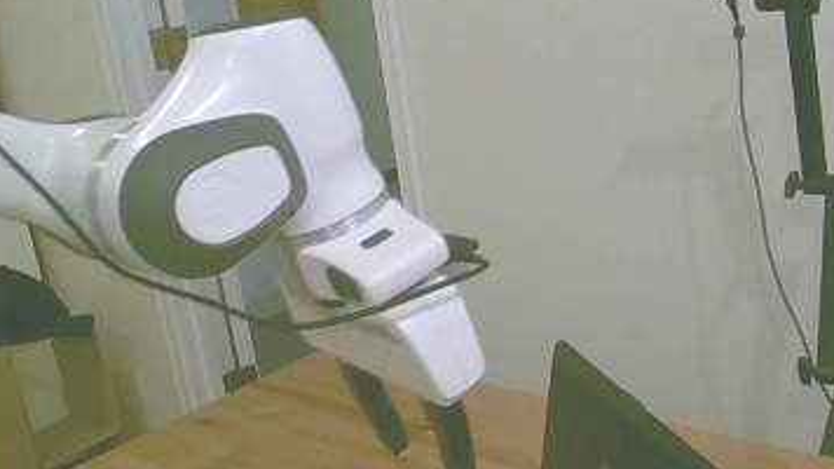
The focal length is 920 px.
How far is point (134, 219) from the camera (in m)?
0.495
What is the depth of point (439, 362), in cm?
56.7
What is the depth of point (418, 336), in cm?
55.9
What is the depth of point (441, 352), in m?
0.567
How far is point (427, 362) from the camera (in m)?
0.564
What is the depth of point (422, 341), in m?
0.560
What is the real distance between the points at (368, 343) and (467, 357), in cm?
8.4
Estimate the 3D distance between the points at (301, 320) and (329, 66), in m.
0.226
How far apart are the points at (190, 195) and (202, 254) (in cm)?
3.4
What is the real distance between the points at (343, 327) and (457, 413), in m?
0.101
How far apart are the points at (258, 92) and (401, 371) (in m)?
0.202
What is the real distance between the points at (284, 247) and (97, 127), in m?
0.136
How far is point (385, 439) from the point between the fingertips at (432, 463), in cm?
4.5
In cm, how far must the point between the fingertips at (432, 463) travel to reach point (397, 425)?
4.5
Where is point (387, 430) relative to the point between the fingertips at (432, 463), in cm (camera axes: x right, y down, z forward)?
-3.5, -2.1, 2.1
